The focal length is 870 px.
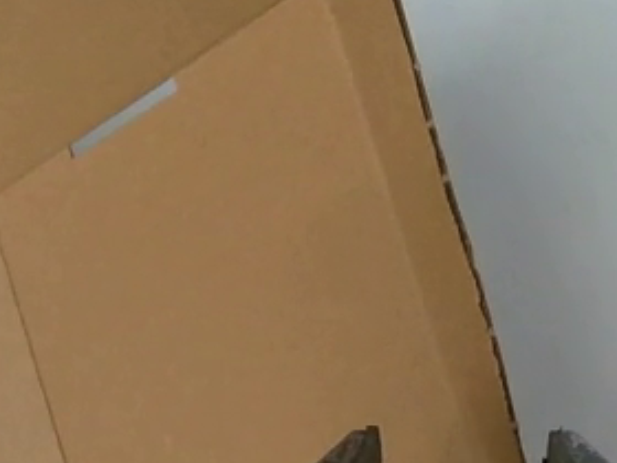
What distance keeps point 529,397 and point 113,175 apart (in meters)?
0.17

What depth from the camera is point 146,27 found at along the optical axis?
9.72 inches

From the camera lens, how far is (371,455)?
0.13 m

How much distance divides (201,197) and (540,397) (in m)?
0.15

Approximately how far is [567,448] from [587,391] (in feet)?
0.70

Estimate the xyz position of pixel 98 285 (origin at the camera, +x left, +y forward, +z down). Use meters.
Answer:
(0.065, 0.288, 0.018)

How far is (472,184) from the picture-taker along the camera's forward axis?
14.02 inches

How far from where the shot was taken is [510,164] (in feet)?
1.17

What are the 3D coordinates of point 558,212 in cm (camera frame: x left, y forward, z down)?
(-10.2, 34.5, -0.8)

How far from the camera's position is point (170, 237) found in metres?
0.27

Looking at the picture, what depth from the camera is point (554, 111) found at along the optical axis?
1.175 ft

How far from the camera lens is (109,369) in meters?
0.29

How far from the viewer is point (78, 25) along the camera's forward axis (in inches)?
9.74

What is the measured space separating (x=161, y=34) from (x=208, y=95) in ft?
0.06

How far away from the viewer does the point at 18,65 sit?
26.2 cm

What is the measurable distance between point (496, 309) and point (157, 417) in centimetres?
14.0

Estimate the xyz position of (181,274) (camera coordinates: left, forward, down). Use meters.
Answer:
(0.037, 0.267, 0.013)
